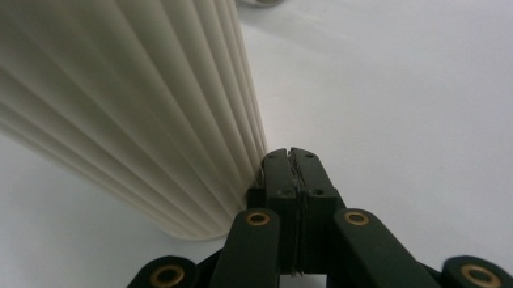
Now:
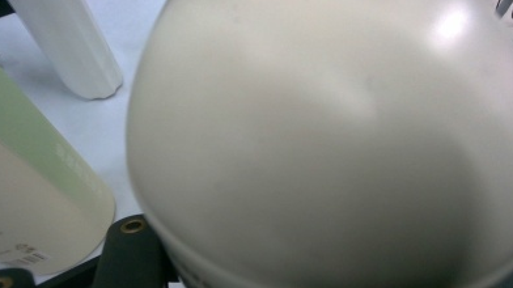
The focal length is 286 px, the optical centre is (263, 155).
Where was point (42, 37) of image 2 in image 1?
out of view
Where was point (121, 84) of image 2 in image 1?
out of view
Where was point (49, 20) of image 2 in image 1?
out of view
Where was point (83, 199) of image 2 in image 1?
out of view
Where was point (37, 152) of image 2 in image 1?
out of view
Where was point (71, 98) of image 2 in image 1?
out of view
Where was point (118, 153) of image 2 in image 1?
out of view
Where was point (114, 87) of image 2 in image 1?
out of view
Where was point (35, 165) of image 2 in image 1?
out of view
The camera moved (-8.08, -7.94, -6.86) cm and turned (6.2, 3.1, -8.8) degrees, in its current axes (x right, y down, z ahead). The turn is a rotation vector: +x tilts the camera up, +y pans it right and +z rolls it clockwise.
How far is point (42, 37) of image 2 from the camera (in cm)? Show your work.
Same point in image 1: out of view, so can't triangulate
Estimated depth ≈ 24.1 cm
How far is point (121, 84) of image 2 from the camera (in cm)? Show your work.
Same point in image 1: out of view, so can't triangulate
Estimated depth ≈ 30.6 cm
